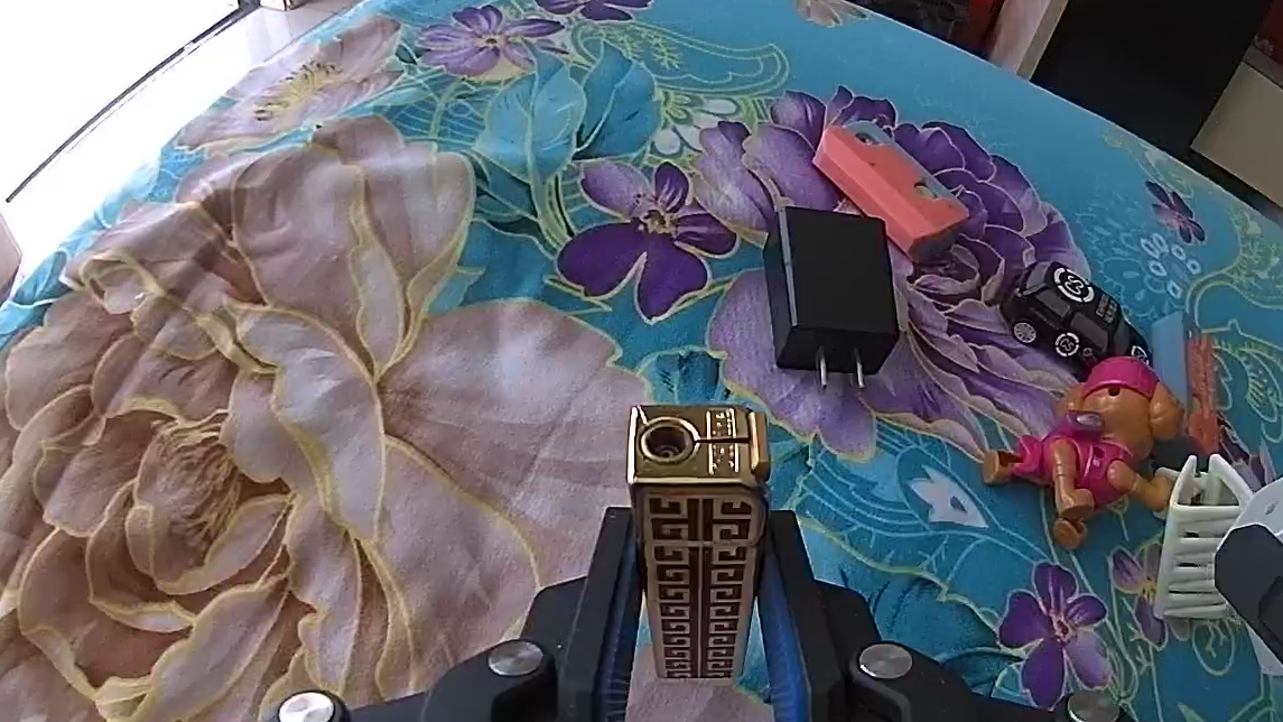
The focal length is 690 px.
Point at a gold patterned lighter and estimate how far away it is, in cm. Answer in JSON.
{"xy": [694, 460], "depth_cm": 9.5}
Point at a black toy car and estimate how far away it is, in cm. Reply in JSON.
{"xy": [1056, 313], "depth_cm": 24.4}
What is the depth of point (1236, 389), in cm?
26.3
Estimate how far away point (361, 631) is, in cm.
15.8
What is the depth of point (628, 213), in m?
0.251
